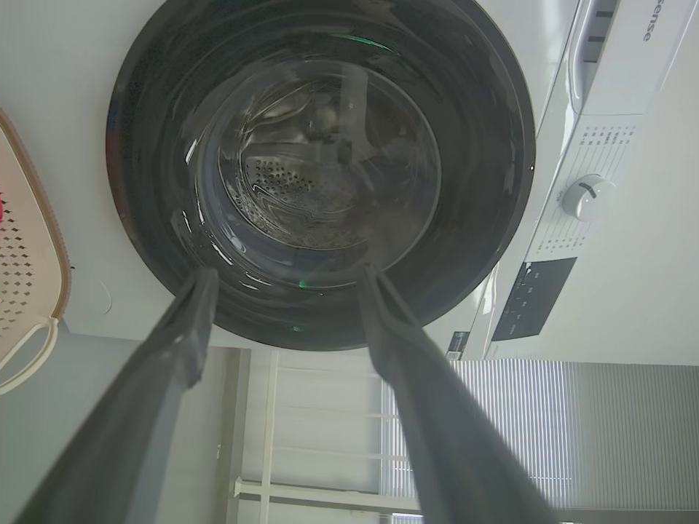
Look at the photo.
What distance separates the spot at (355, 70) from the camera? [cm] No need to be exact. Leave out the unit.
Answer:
39
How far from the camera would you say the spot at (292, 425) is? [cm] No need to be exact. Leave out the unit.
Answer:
187
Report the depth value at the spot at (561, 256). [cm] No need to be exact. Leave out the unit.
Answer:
54
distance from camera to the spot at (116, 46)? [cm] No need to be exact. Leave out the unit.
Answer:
35
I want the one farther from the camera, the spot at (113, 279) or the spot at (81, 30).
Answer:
spot at (113, 279)
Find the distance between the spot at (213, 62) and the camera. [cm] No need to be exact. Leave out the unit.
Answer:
35
